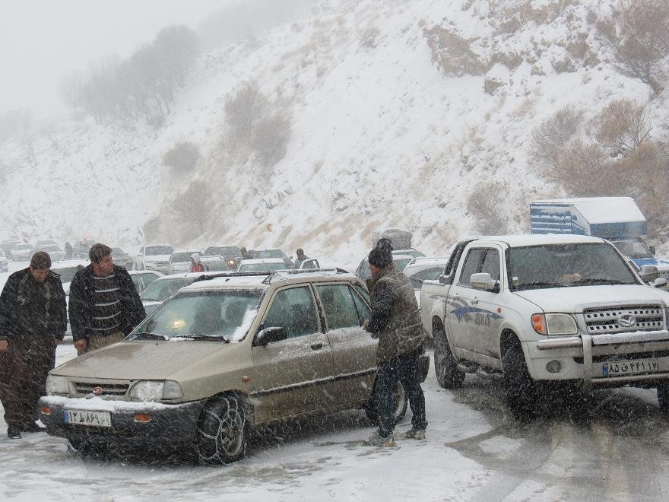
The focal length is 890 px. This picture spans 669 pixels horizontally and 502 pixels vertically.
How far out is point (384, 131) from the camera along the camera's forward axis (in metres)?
57.4

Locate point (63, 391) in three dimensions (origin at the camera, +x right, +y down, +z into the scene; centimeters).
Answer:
(-222, 115, 727)

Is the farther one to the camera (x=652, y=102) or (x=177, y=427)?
(x=652, y=102)

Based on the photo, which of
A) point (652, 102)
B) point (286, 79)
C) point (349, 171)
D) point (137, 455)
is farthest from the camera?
point (286, 79)

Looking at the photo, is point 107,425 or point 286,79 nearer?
point 107,425

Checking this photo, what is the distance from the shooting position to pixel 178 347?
24.6 ft

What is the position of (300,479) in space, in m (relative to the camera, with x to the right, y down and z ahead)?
(-0.25, 1.66, 6.45)

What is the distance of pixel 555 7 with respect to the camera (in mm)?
49688

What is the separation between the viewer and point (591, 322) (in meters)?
8.11

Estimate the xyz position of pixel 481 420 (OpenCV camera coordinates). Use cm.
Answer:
(145, 167, 872)

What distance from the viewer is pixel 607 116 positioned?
41.1 meters

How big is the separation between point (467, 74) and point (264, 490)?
1997 inches

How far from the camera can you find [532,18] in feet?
167

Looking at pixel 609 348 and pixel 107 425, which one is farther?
pixel 609 348

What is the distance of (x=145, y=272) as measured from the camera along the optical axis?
19.4 meters

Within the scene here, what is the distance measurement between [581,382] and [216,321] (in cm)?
333

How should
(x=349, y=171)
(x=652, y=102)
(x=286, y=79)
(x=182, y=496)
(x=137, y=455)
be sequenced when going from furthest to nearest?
(x=286, y=79) > (x=349, y=171) > (x=652, y=102) > (x=137, y=455) > (x=182, y=496)

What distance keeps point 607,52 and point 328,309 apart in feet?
134

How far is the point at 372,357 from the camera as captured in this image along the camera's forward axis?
341 inches

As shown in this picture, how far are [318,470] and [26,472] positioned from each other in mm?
2283

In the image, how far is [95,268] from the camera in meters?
8.76

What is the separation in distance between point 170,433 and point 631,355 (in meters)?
4.19

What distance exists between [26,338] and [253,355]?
2717 millimetres
